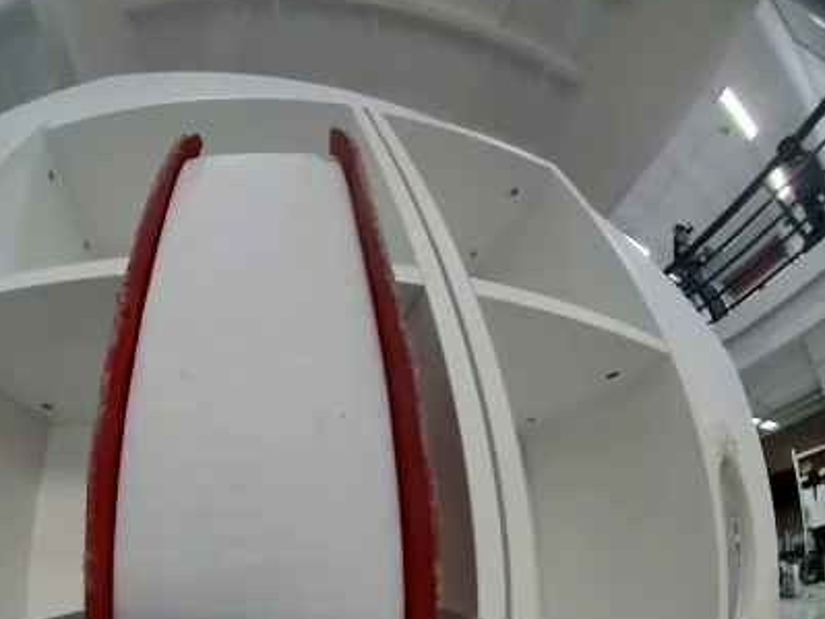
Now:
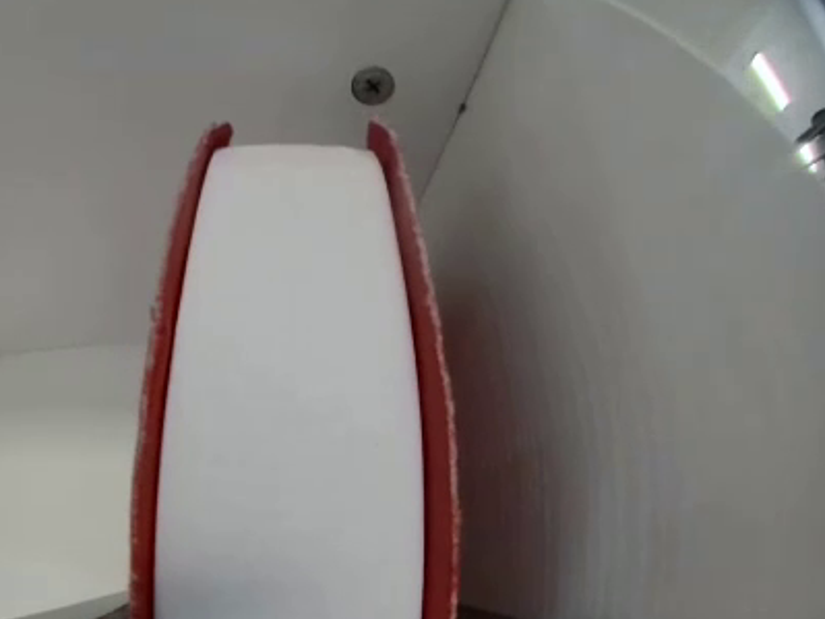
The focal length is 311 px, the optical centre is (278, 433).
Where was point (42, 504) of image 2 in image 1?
hidden
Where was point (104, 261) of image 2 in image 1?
hidden
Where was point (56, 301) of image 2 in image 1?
hidden
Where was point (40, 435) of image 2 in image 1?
hidden
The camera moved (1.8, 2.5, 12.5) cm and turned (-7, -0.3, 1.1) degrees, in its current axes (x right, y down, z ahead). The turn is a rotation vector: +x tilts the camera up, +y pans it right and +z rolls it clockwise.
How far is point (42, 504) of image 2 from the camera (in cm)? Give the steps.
Match in image 1: hidden, so can't triangulate
Depth ≈ 22.1 cm
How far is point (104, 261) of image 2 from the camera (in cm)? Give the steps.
Match in image 1: hidden, so can't triangulate
Depth ≈ 15.4 cm
